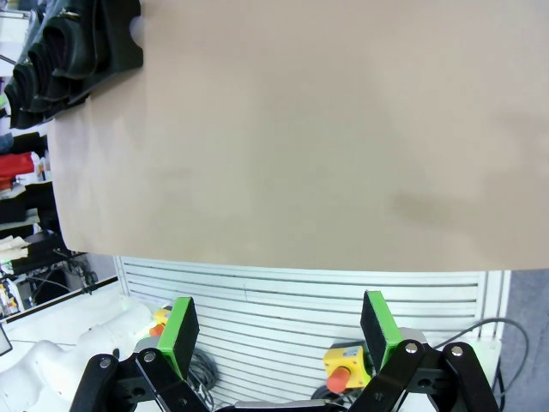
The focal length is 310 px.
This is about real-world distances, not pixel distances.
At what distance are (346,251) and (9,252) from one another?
1.902 meters

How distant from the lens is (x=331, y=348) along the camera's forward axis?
59.8 centimetres

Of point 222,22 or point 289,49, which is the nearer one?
point 289,49

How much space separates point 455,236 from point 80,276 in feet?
10.627

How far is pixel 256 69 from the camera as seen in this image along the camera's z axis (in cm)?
40.5

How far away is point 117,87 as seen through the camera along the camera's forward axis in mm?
556

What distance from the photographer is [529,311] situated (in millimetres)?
953

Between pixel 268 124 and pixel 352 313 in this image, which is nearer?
pixel 268 124

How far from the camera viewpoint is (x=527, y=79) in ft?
0.808

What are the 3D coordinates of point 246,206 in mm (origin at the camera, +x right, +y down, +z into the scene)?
(-44, -9, 460)

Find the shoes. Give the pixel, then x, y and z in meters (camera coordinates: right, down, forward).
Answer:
[69,43], at (-0.351, -0.287, 0.388)

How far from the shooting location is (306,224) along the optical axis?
42.0 cm

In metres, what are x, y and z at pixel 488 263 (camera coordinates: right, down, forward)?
(0.255, 0.060, 0.311)

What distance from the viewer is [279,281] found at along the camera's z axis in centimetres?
62.6

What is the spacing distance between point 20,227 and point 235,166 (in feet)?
5.966

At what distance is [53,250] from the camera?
2539 millimetres

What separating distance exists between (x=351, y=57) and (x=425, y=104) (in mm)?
106

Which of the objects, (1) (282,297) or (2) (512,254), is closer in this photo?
(2) (512,254)
